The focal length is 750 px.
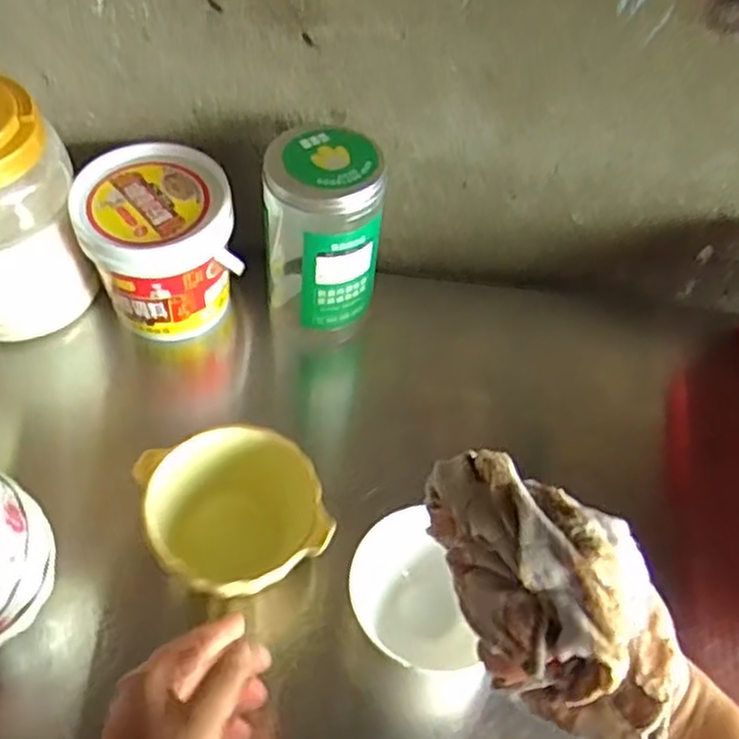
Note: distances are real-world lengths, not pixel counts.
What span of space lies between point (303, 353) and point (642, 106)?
0.37 m

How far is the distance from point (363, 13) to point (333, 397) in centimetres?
37.1

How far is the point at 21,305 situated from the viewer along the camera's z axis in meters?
0.66

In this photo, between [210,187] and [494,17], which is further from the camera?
[210,187]

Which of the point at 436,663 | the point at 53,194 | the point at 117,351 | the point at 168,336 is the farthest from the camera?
the point at 117,351

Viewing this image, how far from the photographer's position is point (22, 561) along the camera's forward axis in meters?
0.46

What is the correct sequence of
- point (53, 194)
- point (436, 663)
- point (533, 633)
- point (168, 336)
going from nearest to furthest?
point (533, 633), point (436, 663), point (53, 194), point (168, 336)

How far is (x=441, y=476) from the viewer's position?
366 millimetres

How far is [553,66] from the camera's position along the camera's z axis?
1.967ft

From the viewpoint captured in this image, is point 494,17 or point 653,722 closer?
point 653,722

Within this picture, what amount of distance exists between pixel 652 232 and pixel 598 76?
187 mm

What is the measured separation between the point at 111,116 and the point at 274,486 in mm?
360

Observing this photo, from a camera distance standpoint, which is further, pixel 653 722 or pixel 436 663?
pixel 436 663

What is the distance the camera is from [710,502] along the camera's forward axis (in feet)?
2.26

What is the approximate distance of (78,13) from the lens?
58.5 cm

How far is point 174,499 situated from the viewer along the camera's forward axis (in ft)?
1.77

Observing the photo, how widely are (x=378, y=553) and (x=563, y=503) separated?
8.75 inches

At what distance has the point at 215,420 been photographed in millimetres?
790

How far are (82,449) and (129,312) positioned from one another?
0.21 metres

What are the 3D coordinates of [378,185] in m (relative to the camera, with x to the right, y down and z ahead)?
(0.007, -0.146, 0.596)

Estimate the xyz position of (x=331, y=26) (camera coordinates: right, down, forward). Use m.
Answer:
(-0.029, -0.264, 0.577)

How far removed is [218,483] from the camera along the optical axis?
558mm

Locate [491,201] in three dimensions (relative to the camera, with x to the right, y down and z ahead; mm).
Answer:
(116, -159, 710)
